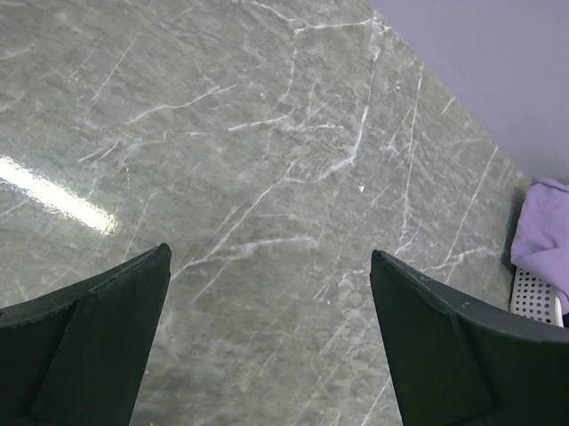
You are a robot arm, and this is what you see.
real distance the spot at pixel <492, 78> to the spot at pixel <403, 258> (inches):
14
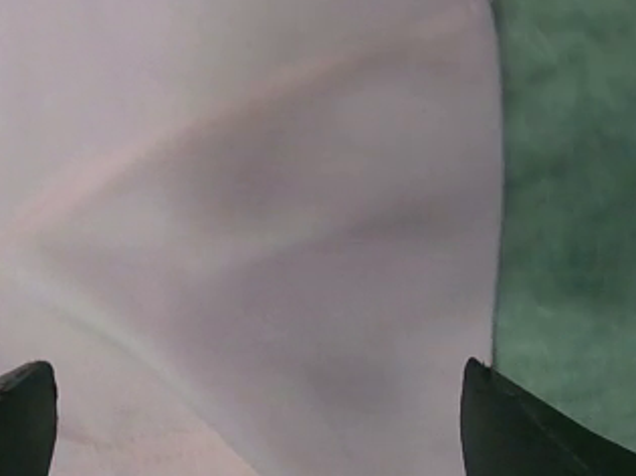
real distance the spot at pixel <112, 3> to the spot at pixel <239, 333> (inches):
3
